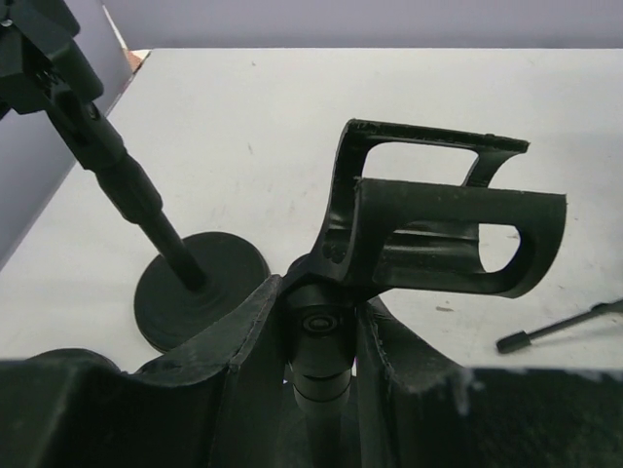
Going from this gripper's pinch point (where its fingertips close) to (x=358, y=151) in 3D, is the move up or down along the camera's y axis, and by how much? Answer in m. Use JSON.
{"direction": "up", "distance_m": 0.039}

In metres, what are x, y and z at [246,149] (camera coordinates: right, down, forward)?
(-0.067, -0.088, 0.449)

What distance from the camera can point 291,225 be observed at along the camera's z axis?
14.99 inches

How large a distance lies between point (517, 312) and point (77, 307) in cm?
35.3

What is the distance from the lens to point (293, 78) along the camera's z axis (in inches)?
20.19

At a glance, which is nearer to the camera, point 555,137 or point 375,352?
point 375,352

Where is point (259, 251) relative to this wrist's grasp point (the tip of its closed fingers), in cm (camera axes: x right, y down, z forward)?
(-4.8, -0.4, 22.0)

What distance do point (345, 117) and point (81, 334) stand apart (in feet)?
1.06

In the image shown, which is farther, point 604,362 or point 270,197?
point 270,197

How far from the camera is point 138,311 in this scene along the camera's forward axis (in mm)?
333

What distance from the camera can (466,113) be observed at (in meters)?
0.43

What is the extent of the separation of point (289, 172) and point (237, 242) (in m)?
0.10

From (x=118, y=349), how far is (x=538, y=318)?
318 millimetres

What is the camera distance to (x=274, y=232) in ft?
1.24

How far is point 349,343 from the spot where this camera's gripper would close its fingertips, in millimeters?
63

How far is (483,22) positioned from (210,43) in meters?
0.36

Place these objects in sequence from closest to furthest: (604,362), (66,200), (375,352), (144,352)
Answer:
1. (375,352)
2. (604,362)
3. (144,352)
4. (66,200)

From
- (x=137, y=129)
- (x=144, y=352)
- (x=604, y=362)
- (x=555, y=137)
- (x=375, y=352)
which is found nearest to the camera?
(x=375, y=352)

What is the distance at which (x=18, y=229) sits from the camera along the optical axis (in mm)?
473

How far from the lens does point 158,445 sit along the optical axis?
31mm

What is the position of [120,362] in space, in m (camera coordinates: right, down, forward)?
(-0.145, 0.097, 0.326)

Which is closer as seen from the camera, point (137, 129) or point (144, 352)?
point (144, 352)

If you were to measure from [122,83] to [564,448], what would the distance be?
0.69 m

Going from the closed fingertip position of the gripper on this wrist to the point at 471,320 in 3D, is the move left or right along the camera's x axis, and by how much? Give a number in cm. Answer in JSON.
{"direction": "right", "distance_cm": 11.4}

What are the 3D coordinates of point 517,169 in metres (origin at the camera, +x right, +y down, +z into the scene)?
(0.192, -0.060, 0.380)

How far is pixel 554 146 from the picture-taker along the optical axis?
15.38 inches

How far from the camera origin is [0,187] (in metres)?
0.45
